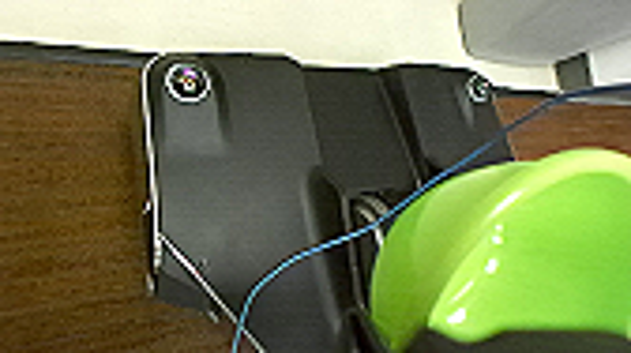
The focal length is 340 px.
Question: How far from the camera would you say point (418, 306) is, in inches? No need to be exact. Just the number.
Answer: 5

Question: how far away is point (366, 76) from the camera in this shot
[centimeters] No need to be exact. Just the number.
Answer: 64

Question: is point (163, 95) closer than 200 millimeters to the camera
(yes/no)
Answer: no

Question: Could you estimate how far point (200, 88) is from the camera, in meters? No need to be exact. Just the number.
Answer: 0.45

